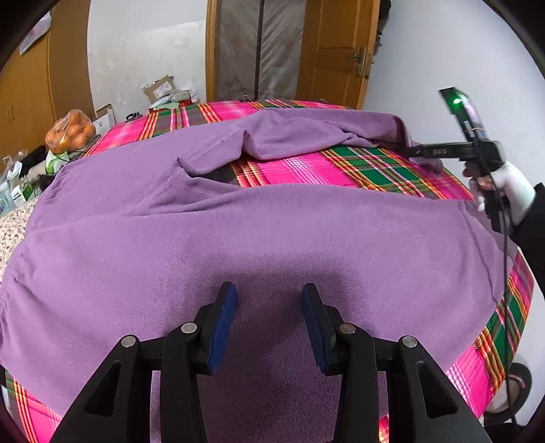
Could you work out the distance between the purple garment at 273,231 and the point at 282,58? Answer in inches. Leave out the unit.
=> 80.0
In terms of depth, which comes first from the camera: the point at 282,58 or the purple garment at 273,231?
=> purple garment at 273,231
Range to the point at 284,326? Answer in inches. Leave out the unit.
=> 4.4
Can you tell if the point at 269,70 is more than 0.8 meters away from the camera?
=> yes
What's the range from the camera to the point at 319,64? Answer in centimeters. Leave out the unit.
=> 115.1
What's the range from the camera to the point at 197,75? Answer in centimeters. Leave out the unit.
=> 115.9
